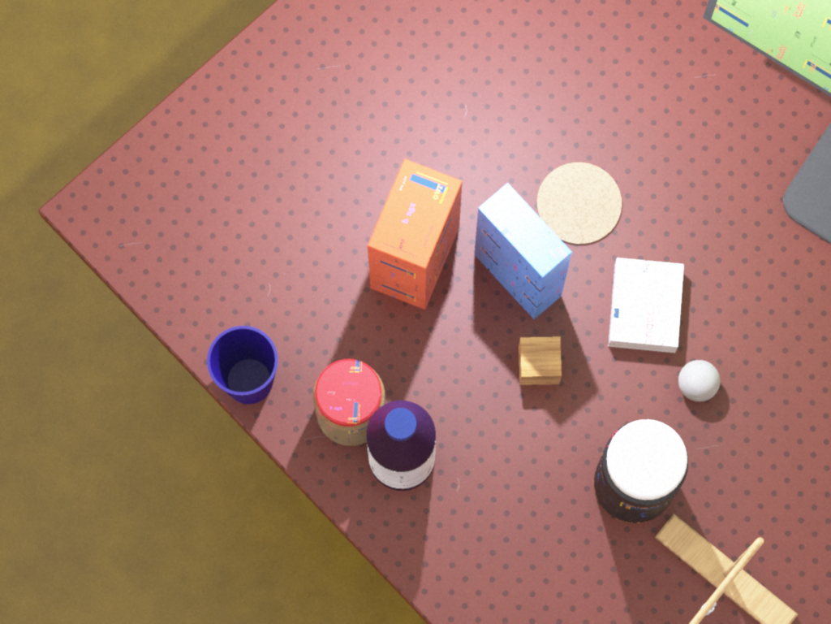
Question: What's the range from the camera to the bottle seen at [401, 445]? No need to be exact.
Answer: approximately 7 feet

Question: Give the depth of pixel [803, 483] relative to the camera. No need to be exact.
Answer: approximately 8 feet

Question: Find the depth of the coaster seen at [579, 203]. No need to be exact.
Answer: approximately 8 feet

